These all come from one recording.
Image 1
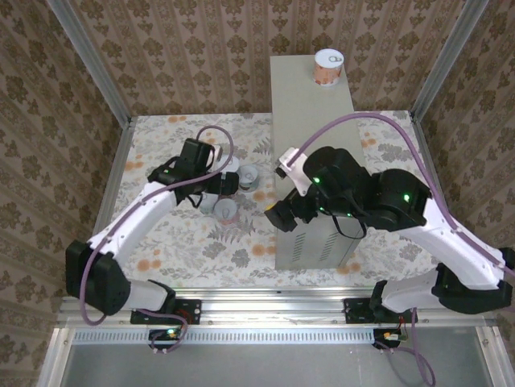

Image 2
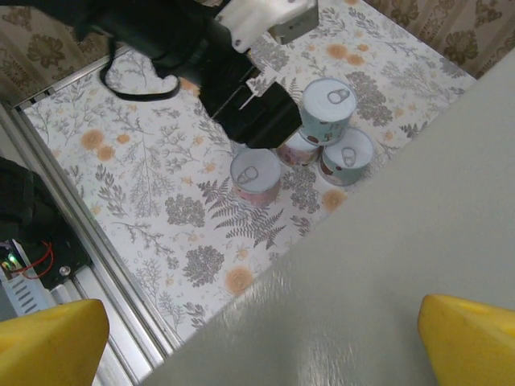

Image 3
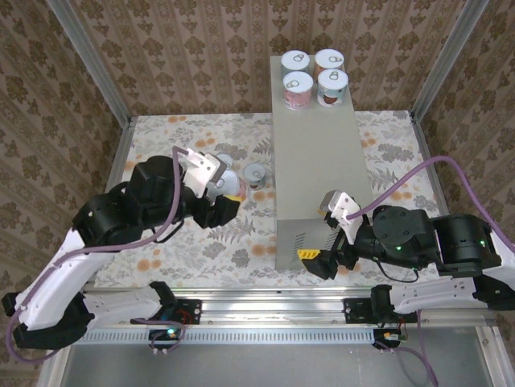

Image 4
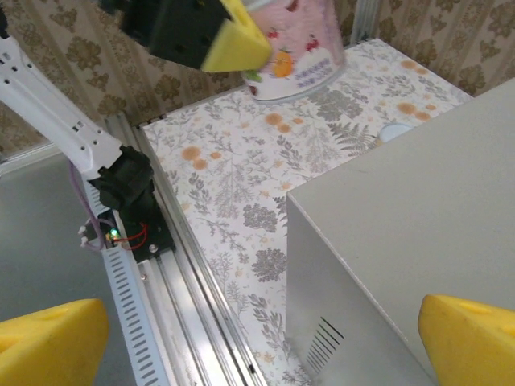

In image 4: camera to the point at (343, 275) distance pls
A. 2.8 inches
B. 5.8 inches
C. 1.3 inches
B
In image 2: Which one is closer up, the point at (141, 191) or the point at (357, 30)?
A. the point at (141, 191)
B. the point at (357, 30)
A
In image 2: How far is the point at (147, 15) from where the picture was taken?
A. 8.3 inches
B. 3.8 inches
A
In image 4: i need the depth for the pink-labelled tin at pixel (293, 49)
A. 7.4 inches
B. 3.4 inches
A
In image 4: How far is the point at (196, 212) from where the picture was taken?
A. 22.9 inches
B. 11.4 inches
A
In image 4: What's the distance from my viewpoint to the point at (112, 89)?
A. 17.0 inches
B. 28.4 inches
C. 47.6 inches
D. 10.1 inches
B
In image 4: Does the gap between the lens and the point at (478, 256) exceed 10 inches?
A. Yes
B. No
B
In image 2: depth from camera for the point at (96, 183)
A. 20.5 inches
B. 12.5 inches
A
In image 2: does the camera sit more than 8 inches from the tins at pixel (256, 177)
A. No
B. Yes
B
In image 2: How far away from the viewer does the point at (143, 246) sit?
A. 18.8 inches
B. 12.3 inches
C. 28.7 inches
A
